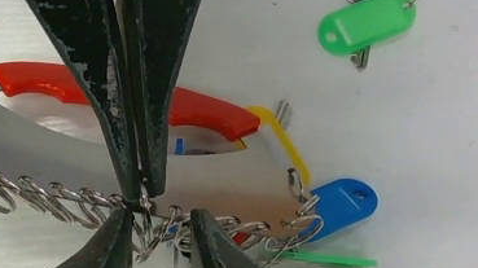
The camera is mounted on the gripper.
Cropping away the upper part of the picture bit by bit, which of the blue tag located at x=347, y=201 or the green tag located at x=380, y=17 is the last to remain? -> the blue tag
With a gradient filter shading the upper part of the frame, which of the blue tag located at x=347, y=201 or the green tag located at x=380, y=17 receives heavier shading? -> the green tag
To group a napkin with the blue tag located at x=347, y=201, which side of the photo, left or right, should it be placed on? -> right
